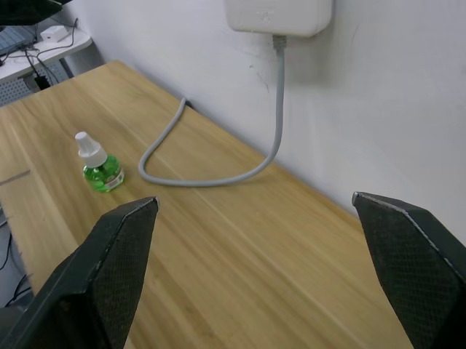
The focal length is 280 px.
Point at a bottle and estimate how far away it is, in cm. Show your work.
Pixel: (104, 174)
Opposite edges: (75, 138), (116, 186)
Span in the image = sqrt((116 - 75)^2 + (186 - 138)^2) = 63 px
True span ≈ 7.7 cm
Distance = focal length * true span / span in the image = 280 * 7.7 / 63 = 34.2 cm
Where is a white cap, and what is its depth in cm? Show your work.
Pixel: (91, 152)
Opposite edges: (78, 134), (100, 164)
Span in the image = sqrt((100 - 78)^2 + (164 - 134)^2) = 37 px
True span ≈ 4.4 cm
Distance = focal length * true span / span in the image = 280 * 4.4 / 37 = 33.3 cm
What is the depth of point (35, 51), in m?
0.782
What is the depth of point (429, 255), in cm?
6.6
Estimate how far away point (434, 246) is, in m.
0.064
